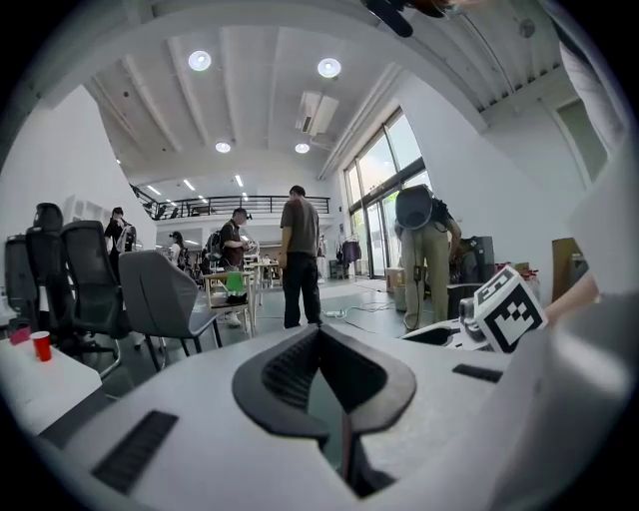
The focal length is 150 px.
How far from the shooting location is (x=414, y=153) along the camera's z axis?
9.460ft

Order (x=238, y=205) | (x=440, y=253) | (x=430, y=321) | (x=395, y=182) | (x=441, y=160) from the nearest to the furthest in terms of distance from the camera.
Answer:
(x=440, y=253) < (x=430, y=321) < (x=441, y=160) < (x=395, y=182) < (x=238, y=205)

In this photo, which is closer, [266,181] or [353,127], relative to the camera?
[353,127]

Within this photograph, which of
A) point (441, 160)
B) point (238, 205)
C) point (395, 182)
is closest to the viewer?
point (441, 160)

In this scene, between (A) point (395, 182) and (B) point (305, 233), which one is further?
(A) point (395, 182)

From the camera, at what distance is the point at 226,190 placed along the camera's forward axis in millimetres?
5631

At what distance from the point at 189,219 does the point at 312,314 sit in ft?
19.825

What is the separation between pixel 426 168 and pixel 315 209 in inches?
102.90

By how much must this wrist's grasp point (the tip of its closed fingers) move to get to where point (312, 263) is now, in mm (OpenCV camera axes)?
(-75, 53, 1324)

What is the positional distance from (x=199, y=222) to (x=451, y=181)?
24.079 ft

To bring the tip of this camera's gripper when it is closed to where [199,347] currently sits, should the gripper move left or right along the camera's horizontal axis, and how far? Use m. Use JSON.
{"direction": "left", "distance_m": 0.640}

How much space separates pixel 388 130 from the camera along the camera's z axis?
3.454m

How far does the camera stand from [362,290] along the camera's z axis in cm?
341.0

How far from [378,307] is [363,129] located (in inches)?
202.96

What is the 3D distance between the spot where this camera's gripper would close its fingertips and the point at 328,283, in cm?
472.3

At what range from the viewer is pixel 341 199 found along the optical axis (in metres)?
5.880

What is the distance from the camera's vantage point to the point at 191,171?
471.6 cm

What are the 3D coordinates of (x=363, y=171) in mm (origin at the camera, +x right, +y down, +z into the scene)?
(1614, -2949, 4899)

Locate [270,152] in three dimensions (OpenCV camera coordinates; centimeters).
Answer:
(-217.4, -449.0, 578.1)

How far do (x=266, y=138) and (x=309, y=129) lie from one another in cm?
212.3

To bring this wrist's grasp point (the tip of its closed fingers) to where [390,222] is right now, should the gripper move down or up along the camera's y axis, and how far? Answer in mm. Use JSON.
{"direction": "up", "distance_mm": 977}

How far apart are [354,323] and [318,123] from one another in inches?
224.79

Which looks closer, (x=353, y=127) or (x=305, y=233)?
(x=305, y=233)

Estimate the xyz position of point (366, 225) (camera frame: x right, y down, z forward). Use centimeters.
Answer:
(167.9, -98.0, 508.3)

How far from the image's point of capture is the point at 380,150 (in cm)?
396.3

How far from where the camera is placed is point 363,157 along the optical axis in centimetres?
480.1

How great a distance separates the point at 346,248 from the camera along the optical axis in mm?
5295
